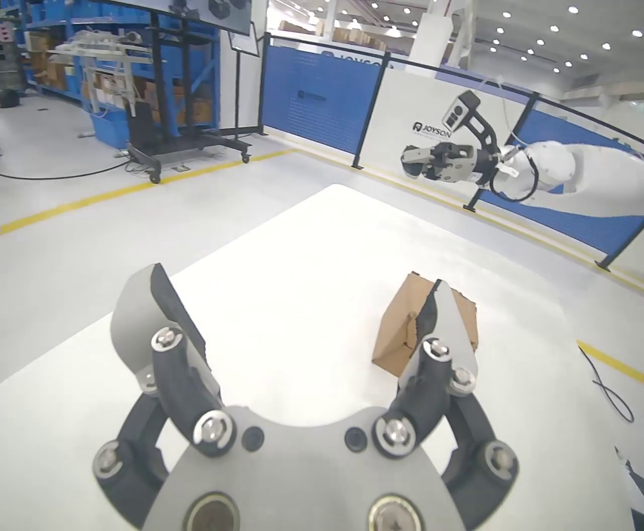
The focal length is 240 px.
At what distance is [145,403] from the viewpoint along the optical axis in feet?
0.24

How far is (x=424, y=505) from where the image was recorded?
0.05 metres

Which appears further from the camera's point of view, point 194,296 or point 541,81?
point 541,81

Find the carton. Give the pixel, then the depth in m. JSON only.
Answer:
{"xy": [402, 321], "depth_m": 0.241}

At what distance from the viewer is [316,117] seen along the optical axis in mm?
2993

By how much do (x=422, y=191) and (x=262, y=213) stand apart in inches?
81.46

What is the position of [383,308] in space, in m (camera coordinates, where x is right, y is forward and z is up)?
(0.110, 0.349, -0.057)

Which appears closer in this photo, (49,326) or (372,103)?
(49,326)

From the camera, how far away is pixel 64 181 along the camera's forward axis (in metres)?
1.57

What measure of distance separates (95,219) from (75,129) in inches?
80.00

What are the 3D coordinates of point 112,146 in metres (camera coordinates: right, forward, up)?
(-1.832, 2.145, 1.160)

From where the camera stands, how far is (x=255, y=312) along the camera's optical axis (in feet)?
0.95

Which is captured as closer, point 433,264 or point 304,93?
point 433,264

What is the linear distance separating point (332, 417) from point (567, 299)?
240.4 cm

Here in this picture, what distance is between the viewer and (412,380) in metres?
0.07

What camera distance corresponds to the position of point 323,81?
2.73 metres

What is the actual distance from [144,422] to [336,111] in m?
3.41

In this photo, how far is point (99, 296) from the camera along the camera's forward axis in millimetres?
956
